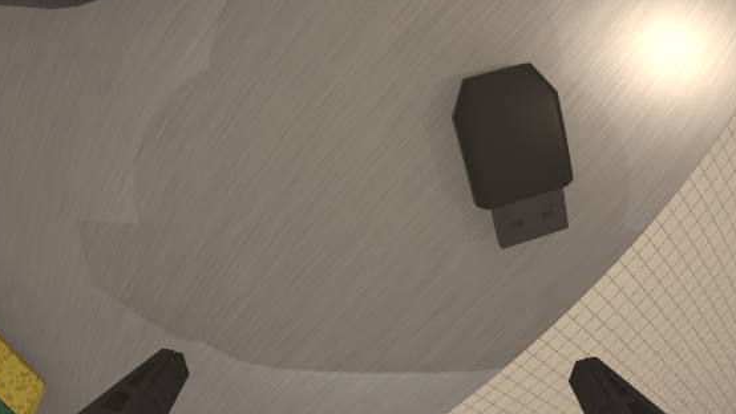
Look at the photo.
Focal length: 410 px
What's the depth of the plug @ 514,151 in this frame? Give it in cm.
approx. 6.5 cm
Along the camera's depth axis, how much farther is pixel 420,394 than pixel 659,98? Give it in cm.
approx. 2.5 cm
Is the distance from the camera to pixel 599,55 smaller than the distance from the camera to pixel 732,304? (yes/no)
yes
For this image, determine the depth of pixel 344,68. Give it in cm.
approx. 6.9 cm
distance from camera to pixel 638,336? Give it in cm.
approx. 86.1 cm
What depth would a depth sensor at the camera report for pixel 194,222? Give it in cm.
approx. 7.9 cm
